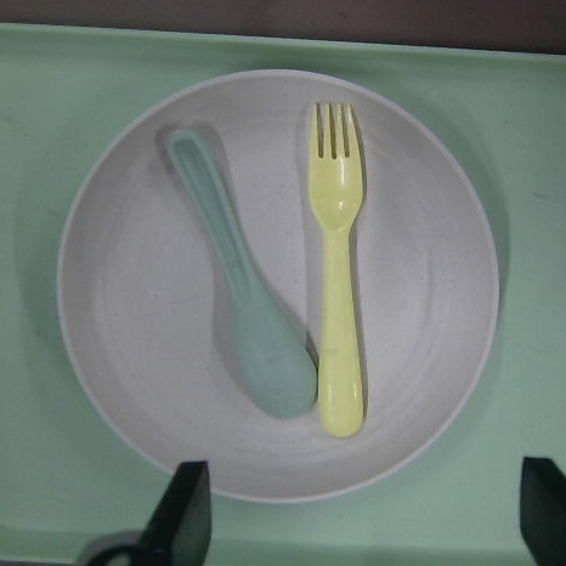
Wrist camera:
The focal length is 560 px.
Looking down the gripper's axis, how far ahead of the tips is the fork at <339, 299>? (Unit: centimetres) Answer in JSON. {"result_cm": 11.2}
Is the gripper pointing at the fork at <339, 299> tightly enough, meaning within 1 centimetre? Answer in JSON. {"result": false}
